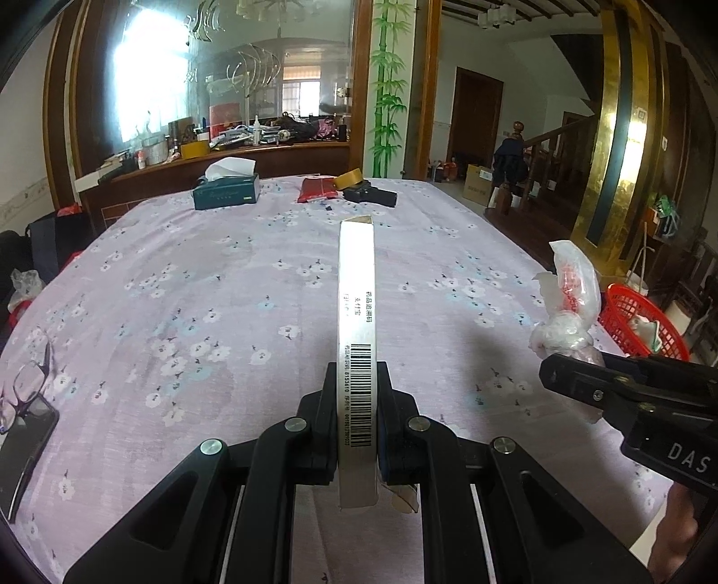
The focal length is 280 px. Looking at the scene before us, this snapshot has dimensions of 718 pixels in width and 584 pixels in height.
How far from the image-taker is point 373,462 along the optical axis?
3.32 inches

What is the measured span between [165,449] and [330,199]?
53.1 centimetres

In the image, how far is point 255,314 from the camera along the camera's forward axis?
0.268m

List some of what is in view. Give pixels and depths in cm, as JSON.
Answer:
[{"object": "tabletop", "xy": [189, 278], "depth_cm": 31.2}, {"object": "bag", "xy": [573, 291], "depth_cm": 12.3}, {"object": "box", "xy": [353, 306], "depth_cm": 9.8}]

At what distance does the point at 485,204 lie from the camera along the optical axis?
10.234 ft

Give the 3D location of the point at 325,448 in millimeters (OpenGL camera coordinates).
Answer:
(-10, -45, -74)

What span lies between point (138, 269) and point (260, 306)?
0.810 ft

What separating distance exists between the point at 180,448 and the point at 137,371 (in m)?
0.098

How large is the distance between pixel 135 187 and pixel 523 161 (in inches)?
126.17

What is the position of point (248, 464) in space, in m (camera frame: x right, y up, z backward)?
(-0.031, -0.047, -0.064)

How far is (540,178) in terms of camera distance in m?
2.583

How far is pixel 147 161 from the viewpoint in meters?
0.722

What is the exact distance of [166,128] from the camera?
0.760 m

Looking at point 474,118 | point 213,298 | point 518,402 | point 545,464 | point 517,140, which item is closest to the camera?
point 545,464

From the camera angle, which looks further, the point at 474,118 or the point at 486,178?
the point at 474,118

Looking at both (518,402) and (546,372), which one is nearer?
(546,372)

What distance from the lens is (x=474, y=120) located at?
12.349 ft

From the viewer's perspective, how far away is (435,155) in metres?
4.126
